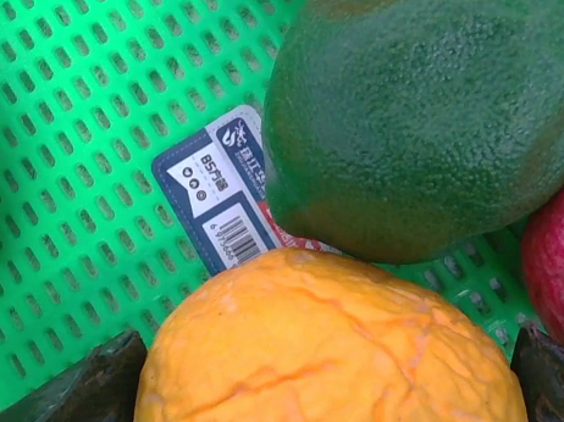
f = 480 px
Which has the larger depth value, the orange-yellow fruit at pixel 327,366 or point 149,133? Point 149,133, it's more distant.
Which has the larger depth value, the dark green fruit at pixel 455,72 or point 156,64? Point 156,64, it's more distant.
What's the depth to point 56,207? Close to 14.6 centimetres.
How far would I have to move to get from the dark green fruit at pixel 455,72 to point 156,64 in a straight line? They're about 9.9 centimetres apart.
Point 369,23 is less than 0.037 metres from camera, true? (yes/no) no
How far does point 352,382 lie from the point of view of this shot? Estimated at 7.0 centimetres.
